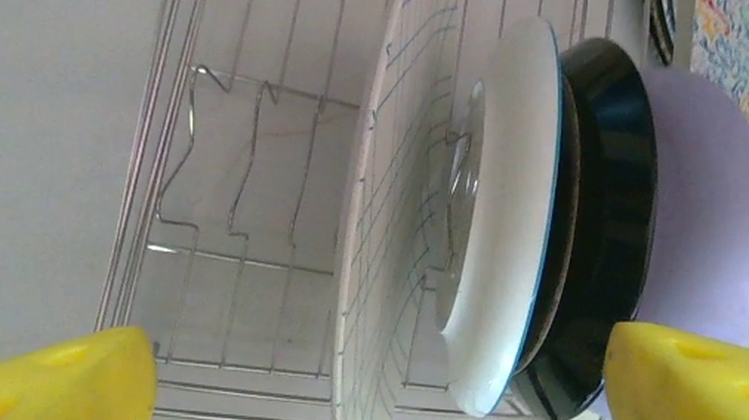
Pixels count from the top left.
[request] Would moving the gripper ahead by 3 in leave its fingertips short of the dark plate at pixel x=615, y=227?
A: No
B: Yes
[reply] B
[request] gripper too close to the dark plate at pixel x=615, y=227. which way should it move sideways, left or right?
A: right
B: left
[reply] B
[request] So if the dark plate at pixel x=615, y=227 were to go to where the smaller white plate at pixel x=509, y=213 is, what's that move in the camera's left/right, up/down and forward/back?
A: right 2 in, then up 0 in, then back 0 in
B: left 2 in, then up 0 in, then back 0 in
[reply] B
